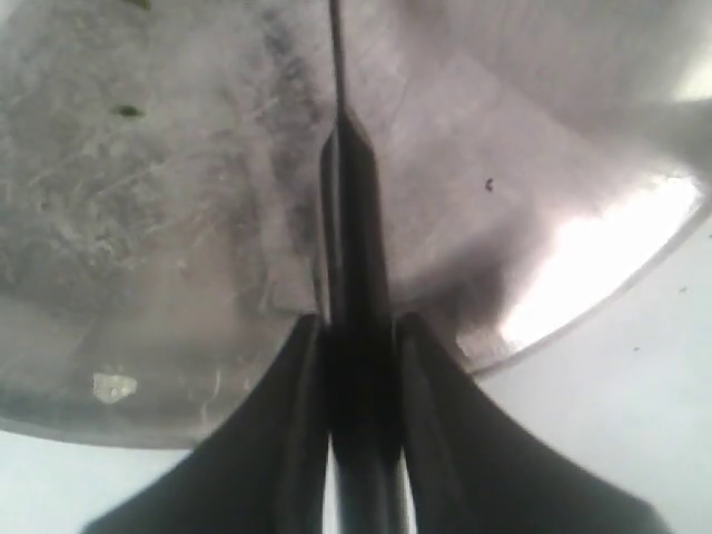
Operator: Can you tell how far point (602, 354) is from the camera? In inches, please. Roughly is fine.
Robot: About 6 inches.
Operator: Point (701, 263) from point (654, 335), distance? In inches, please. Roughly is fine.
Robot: About 1 inch.
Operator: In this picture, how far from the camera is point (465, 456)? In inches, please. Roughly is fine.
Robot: About 3 inches.
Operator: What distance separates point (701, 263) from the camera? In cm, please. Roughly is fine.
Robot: About 16 centimetres.
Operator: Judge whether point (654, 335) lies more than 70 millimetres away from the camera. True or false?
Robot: True.
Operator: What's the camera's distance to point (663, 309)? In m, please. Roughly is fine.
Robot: About 0.16 metres.
